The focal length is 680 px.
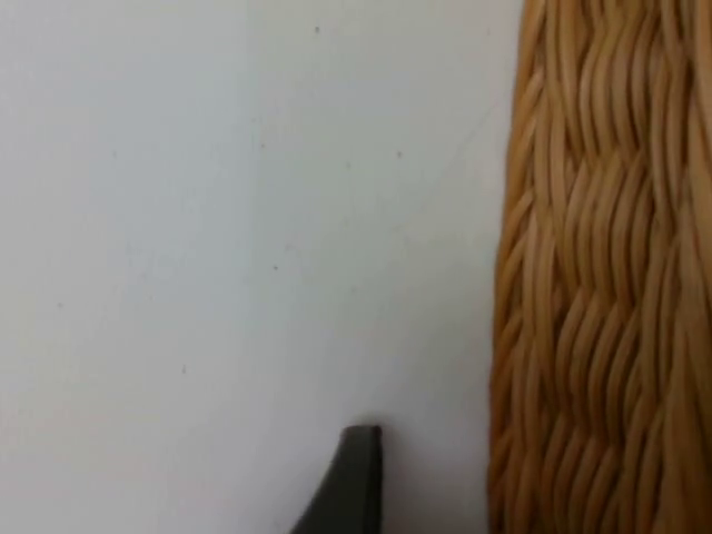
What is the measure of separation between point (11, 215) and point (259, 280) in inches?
1.60

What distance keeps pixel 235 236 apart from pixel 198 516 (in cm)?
5.1

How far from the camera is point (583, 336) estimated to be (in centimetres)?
11.1

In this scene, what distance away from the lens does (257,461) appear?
4.97 inches

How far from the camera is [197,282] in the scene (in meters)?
0.118

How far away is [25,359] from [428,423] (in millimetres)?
71

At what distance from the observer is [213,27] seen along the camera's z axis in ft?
0.392

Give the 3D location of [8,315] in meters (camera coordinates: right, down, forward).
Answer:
(-0.055, 0.006, 0.109)

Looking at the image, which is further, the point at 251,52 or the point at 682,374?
the point at 251,52

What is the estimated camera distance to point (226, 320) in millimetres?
121

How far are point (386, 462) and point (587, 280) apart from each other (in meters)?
0.050

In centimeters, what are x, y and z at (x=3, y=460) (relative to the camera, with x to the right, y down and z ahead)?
(-5.7, 2.9, 11.0)

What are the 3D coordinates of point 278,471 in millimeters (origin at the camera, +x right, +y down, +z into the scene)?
(-15, 36, 128)

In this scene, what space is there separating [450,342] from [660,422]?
41 millimetres

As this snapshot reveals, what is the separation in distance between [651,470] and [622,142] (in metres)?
0.050

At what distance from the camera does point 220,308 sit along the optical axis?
4.75 inches

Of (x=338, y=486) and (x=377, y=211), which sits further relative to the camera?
(x=377, y=211)

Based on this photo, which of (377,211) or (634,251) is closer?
(634,251)

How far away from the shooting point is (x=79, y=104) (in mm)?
111

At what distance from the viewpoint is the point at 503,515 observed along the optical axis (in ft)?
0.402

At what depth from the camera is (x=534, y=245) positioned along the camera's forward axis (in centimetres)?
11.8
